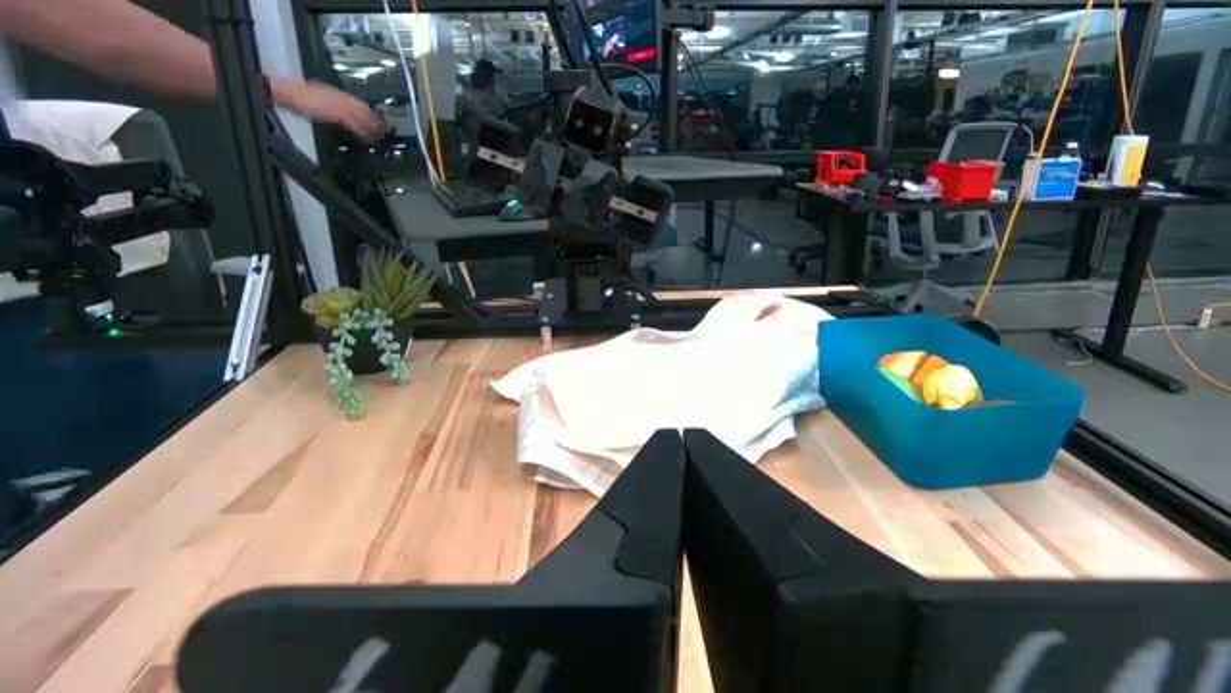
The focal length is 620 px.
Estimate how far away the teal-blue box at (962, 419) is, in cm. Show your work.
Physical size ≈ 19.3 cm
Endpoints: (818, 347), (1050, 463)
Apparent size = sqrt((1050 - 818)^2 + (463 - 347)^2) = 259 px
Depth = focal length * physical size / apparent size = 620 * 19.3 / 259 = 46.2 cm
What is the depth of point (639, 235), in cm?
58.8
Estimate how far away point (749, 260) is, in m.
4.10
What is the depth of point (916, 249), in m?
3.44
